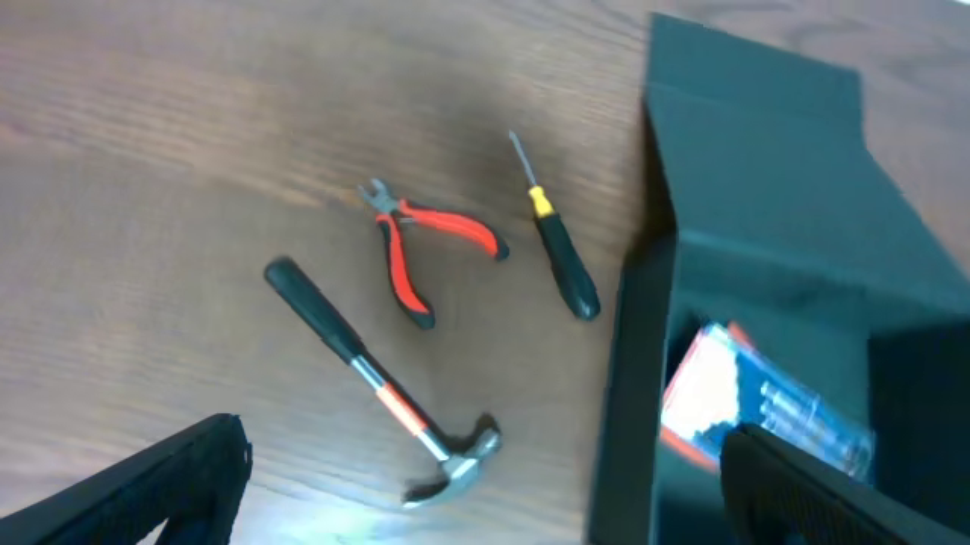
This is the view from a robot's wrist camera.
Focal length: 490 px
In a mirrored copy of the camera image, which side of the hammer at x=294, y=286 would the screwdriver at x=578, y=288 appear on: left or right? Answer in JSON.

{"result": "left"}

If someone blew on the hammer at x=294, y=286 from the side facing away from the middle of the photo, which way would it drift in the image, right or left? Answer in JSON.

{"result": "right"}

